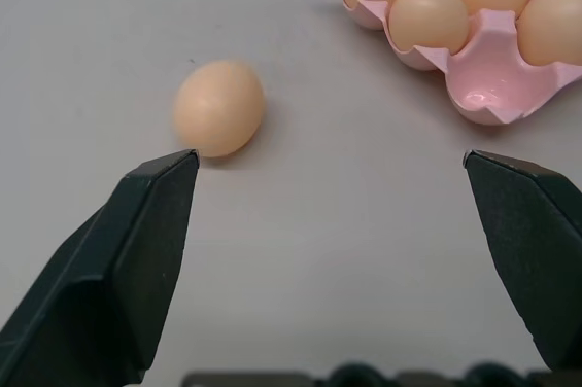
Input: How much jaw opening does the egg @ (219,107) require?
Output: 4.0 cm
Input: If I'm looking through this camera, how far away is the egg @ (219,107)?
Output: 17.1 cm
